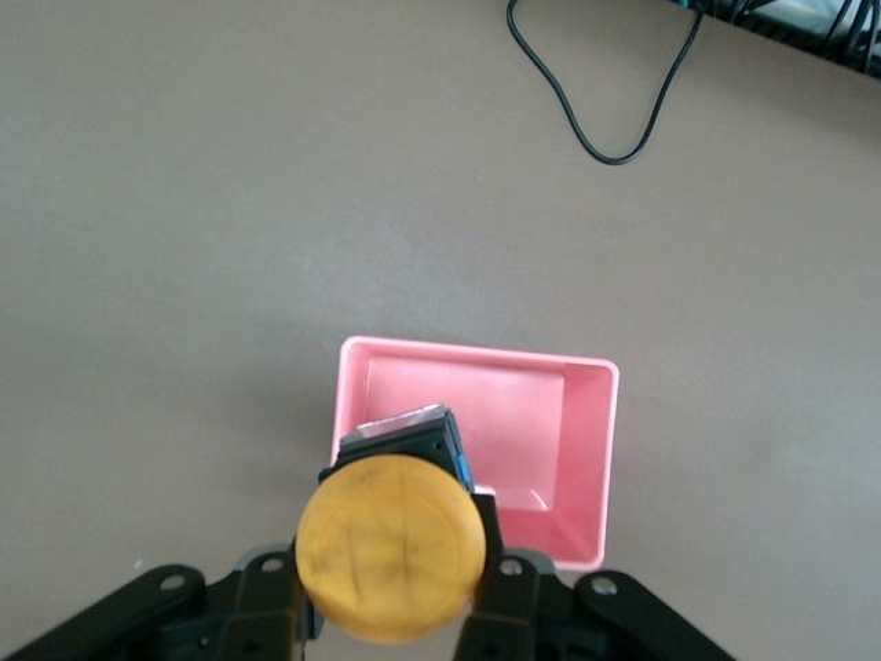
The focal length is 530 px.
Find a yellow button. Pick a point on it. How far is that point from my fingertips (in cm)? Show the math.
Where the fingertips would meet: at (408, 526), depth ≈ 16.4 cm
Yellow button: at (393, 548), depth ≈ 11.3 cm
Forward = object depth - fingertip depth = 11.3 - 16.4 = -5.1 cm
Right of the fingertips ≈ 0.0 cm
Down from the fingertips ≈ -1.4 cm
Distance = √(forward² + right² + down²) = √((-5.1)² + 0.0² + (-1.4)²) = 5.3 cm
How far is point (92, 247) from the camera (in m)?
0.33
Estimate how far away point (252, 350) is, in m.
0.33
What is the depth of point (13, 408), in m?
0.32
